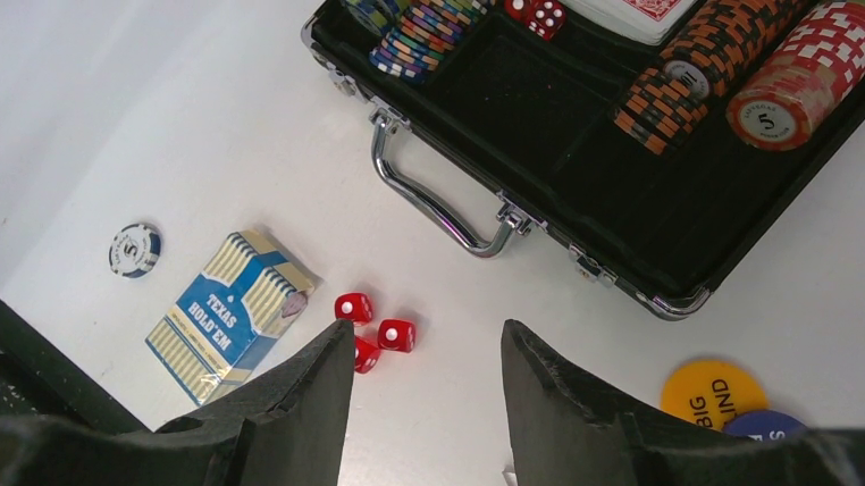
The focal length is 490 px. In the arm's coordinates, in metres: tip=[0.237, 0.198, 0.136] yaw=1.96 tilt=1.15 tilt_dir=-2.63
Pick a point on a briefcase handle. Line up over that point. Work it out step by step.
Briefcase handle: pixel (436, 211)
Spot straight below the gripper: (493, 357)
Error right in the image ≈ -0.031 m
Error up in the image ≈ 0.088 m
Image right, in the arm's axes = (cos(yaw), sin(yaw)) = (cos(1.96), sin(1.96)) = (-0.379, 0.925)
Image up, in the arm's axes = (-sin(yaw), cos(yaw)) = (-0.925, -0.379)
Move = error right × image right + error up × image up = -0.031 × (-0.379, 0.925) + 0.088 × (-0.925, -0.379) = (-0.070, -0.062) m
Goal = tip + move = (0.237, 0.198) + (-0.070, -0.062) = (0.167, 0.136) m
Distance to move = √((-0.070)² + (-0.062)²) = 0.094 m
Lined up already (within 0.02 m)? 0.094 ≥ 0.02, so no
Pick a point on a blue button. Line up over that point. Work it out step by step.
Blue button: pixel (767, 424)
Spot straight below the gripper: (493, 357)
Error right in the image ≈ 0.132 m
Error up in the image ≈ -0.035 m
Image right, in the arm's axes = (cos(yaw), sin(yaw)) = (cos(1.96), sin(1.96)) = (-0.379, 0.925)
Image up, in the arm's axes = (-sin(yaw), cos(yaw)) = (-0.925, -0.379)
Move = error right × image right + error up × image up = 0.132 × (-0.379, 0.925) + (-0.035) × (-0.925, -0.379) = (-0.018, 0.135) m
Goal = tip + move = (0.237, 0.198) + (-0.018, 0.135) = (0.219, 0.333) m
Distance to move = √((-0.018)² + 0.135²) = 0.136 m
Lined up already (within 0.02 m)? 0.136 ≥ 0.02, so no
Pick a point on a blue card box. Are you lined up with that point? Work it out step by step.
Blue card box: pixel (232, 311)
Spot straight below the gripper: (493, 357)
Error right in the image ≈ -0.159 m
Error up in the image ≈ 0.029 m
Image right, in the arm's axes = (cos(yaw), sin(yaw)) = (cos(1.96), sin(1.96)) = (-0.379, 0.925)
Image up, in the arm's axes = (-sin(yaw), cos(yaw)) = (-0.925, -0.379)
Move = error right × image right + error up × image up = -0.159 × (-0.379, 0.925) + 0.029 × (-0.925, -0.379) = (0.033, -0.158) m
Goal = tip + move = (0.237, 0.198) + (0.033, -0.158) = (0.270, 0.040) m
Distance to move = √(0.033² + (-0.158)²) = 0.161 m
Lined up (within 0.02 m)? 0.161 ≥ 0.02, so no
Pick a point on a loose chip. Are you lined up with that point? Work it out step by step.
Loose chip: pixel (135, 250)
Spot straight below the gripper: (493, 357)
Error right in the image ≈ -0.259 m
Error up in the image ≈ 0.082 m
Image right, in the arm's axes = (cos(yaw), sin(yaw)) = (cos(1.96), sin(1.96)) = (-0.379, 0.925)
Image up, in the arm's axes = (-sin(yaw), cos(yaw)) = (-0.925, -0.379)
Move = error right × image right + error up × image up = -0.259 × (-0.379, 0.925) + 0.082 × (-0.925, -0.379) = (0.022, -0.271) m
Goal = tip + move = (0.237, 0.198) + (0.022, -0.271) = (0.259, -0.073) m
Distance to move = √(0.022² + (-0.271)²) = 0.272 m
Lined up (within 0.02 m)? 0.272 ≥ 0.02, so no
